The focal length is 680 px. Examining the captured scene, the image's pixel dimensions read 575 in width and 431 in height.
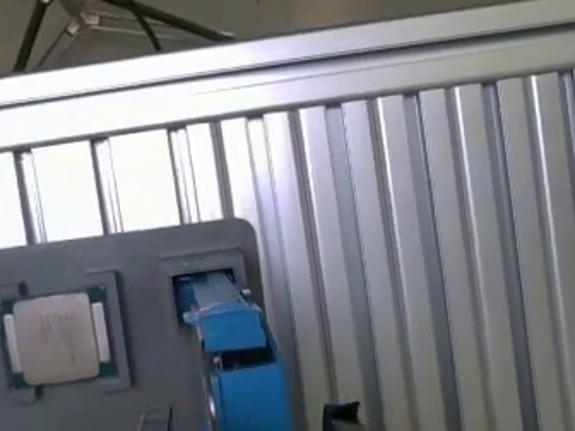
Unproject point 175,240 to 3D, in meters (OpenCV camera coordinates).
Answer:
(-0.056, 0.012, 0.334)

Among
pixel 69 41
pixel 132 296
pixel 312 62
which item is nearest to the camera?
pixel 132 296

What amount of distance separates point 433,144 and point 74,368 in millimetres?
211

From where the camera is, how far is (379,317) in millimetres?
354

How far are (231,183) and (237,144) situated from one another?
20 millimetres

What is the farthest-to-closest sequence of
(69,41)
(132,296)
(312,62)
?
(69,41)
(312,62)
(132,296)

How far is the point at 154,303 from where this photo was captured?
0.332m

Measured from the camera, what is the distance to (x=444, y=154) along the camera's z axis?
358mm

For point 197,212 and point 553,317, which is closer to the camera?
point 197,212

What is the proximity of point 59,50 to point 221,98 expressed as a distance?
2.645ft

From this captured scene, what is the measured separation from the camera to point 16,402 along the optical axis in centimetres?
32.3

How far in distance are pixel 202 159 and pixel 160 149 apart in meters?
0.022

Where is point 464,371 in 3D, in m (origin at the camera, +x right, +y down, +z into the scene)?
(0.090, 0.081, 0.361)

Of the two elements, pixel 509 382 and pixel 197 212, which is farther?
pixel 509 382

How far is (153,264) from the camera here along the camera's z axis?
332mm

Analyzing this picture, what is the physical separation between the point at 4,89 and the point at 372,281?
0.210 meters

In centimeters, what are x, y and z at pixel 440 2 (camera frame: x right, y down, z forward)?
(25.7, -36.3, 120.5)

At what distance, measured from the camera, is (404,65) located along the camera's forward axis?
0.356 metres

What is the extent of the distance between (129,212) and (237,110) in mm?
75

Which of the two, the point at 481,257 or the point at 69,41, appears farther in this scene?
the point at 69,41

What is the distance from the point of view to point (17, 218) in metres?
0.328

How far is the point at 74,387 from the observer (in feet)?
1.072

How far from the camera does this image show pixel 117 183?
336mm
